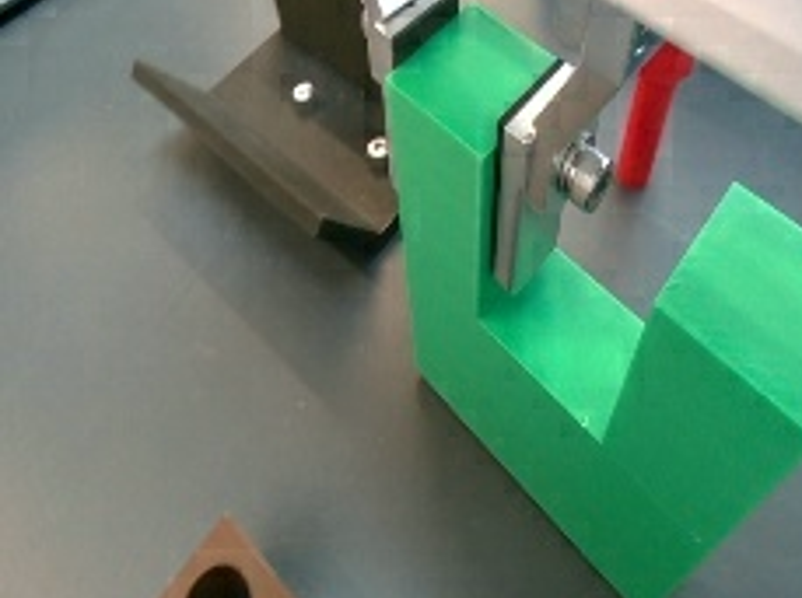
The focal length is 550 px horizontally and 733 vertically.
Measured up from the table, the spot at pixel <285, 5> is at 2.1 cm.
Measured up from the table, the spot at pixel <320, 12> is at 2.9 cm.
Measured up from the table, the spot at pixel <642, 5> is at 13.8 cm.
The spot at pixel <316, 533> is 0.0 cm above the table.
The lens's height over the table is 18.1 cm.
